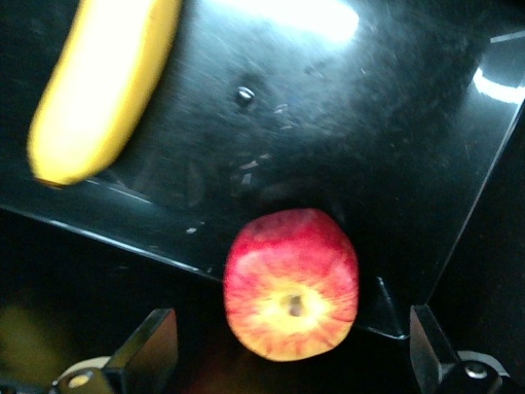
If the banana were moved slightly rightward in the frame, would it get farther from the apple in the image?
no
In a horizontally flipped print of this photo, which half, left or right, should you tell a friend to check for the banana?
right
